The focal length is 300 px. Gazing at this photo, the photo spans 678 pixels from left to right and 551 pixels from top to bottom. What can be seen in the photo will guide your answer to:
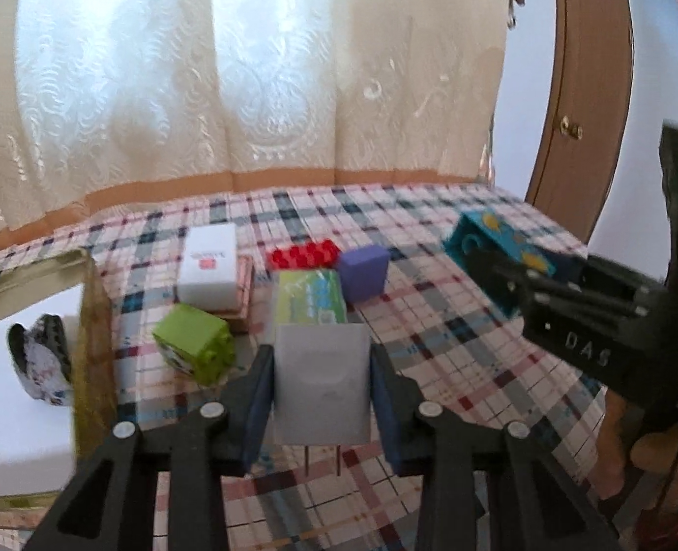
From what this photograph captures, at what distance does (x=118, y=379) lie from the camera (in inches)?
5.97

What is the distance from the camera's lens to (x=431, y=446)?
0.07 metres

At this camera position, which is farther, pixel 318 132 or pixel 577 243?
pixel 577 243

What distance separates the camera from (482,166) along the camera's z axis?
22.15 inches

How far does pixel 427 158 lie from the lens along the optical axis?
46.6cm

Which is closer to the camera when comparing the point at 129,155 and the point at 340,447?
the point at 340,447

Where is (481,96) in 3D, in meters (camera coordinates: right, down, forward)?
(0.251, -0.308, 0.412)

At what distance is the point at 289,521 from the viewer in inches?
4.15

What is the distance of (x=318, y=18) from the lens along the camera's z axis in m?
0.26

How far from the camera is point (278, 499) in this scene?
115 mm

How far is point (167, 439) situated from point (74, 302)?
0.679 ft

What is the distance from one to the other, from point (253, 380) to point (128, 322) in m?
0.17

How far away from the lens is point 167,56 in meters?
0.23

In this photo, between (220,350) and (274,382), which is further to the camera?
(220,350)

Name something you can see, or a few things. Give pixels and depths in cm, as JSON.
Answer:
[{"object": "plaid table", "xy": [453, 334], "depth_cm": 22.1}, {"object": "tin", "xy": [89, 334], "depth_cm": 12.9}, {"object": "charger", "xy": [323, 383], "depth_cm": 10.3}]

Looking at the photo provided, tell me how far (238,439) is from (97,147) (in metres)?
0.41

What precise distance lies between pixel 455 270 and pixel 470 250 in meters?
0.13

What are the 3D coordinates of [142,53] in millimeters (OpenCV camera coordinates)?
(-221, -258, 219)
